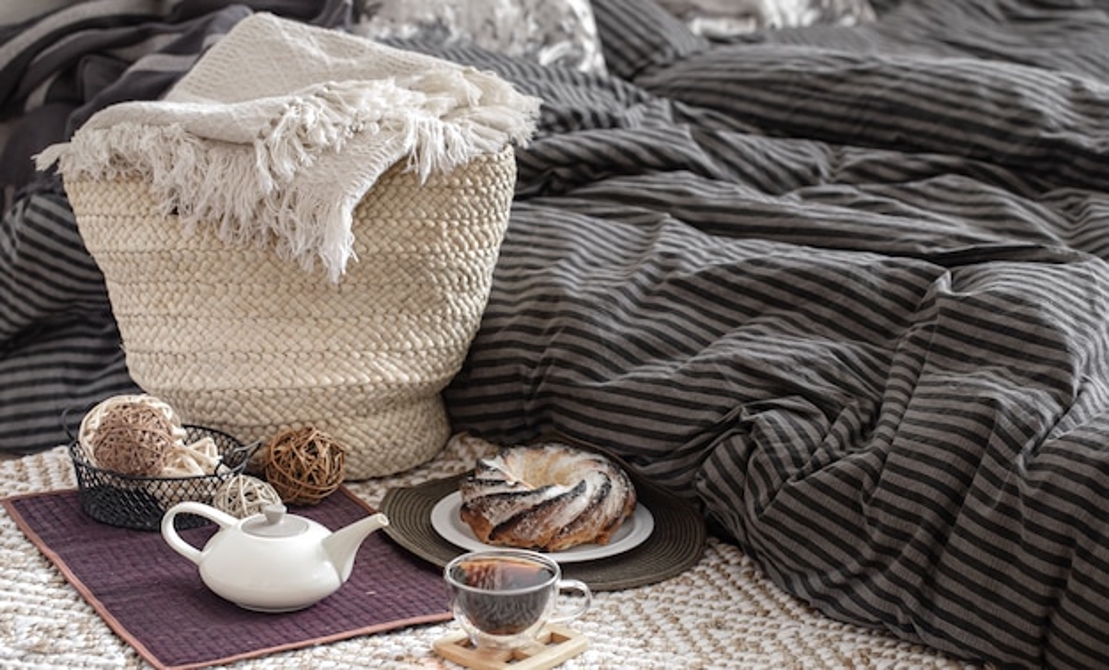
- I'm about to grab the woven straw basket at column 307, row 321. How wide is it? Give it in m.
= 0.41
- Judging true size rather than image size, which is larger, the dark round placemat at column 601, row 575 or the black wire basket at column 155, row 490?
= dark round placemat
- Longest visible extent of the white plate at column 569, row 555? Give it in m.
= 0.23
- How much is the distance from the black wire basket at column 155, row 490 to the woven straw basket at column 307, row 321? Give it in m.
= 0.26
